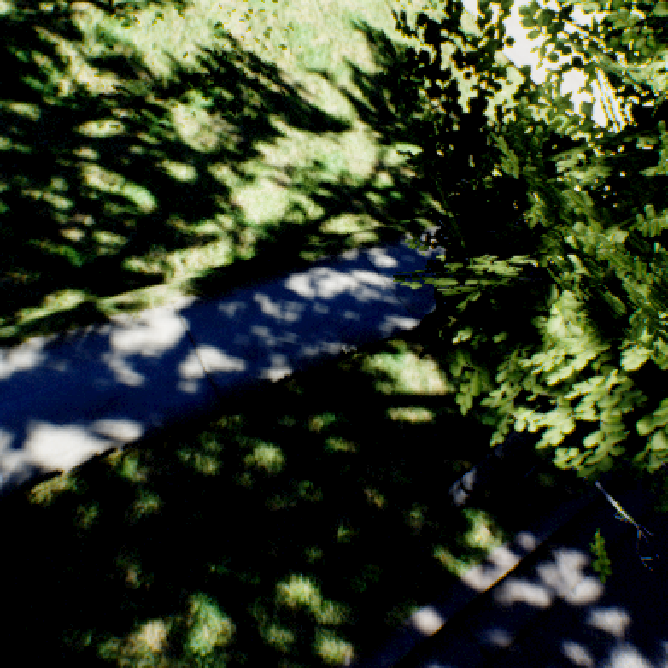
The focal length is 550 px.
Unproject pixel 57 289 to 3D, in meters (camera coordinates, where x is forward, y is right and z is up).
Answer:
(4.87, -2.51, 0.43)

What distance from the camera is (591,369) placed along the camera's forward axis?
7.48 feet

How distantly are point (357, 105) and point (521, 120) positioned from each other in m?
6.36

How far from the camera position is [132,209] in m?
5.67

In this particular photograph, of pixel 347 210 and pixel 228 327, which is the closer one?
pixel 228 327

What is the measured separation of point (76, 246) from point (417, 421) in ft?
11.9

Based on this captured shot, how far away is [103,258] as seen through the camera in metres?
5.20

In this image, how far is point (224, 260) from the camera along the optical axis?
5628 mm

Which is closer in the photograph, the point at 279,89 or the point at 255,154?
the point at 255,154

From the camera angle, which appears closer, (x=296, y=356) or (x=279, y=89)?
(x=296, y=356)

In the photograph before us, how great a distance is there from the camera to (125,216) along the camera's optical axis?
5.59m

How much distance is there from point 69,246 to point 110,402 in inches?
71.0

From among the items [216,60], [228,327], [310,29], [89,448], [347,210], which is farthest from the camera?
[310,29]

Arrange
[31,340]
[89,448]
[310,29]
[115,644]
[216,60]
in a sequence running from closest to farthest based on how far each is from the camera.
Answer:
[115,644]
[89,448]
[31,340]
[216,60]
[310,29]

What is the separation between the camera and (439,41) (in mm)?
1906

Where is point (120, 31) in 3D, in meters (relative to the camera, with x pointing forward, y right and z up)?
(6.71, -2.86, 4.06)

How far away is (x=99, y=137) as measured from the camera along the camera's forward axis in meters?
6.04

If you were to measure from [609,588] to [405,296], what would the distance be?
3.04 meters

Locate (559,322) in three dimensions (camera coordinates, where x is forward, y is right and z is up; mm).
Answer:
(2382, 959, 71)

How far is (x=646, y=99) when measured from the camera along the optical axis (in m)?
2.62

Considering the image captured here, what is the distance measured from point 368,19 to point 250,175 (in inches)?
175

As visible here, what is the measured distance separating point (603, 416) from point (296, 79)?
736cm

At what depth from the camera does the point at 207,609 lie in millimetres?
3775
